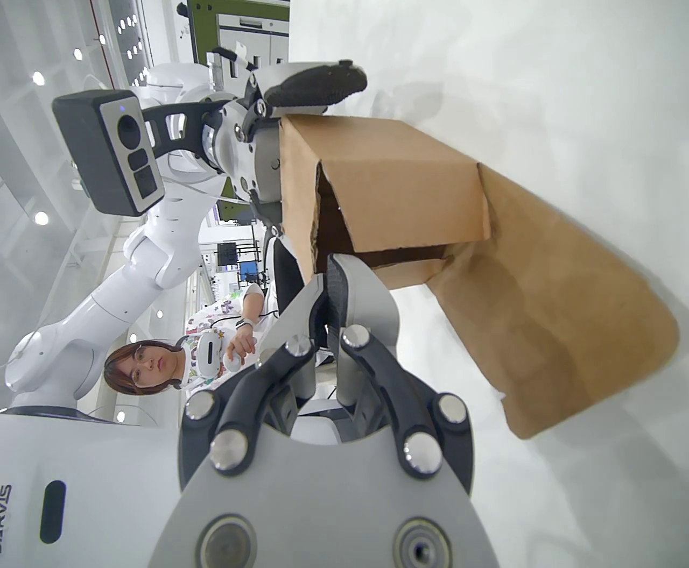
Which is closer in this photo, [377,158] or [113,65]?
[377,158]

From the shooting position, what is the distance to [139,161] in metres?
0.145

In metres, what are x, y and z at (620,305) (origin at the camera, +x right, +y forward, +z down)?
(0.087, 0.073, 0.012)

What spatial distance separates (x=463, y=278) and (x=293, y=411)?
105mm

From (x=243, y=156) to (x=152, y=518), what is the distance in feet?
1.620

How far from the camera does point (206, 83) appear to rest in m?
0.223

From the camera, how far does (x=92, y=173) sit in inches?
5.32

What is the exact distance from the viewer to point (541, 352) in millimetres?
99

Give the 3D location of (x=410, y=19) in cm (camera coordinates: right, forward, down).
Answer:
(4.0, 14.5, -15.0)

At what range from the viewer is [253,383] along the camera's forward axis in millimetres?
71

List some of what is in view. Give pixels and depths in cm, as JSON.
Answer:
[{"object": "carton", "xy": [387, 172], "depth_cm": 10.5}]

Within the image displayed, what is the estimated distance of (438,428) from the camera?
2.49 inches

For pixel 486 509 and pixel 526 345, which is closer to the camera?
pixel 526 345

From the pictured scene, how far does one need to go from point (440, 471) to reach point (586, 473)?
8.6 cm

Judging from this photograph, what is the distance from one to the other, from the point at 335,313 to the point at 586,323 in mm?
90

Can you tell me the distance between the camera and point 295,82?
12.1 centimetres

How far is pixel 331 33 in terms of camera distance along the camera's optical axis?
0.250 m

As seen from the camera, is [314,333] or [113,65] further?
[113,65]
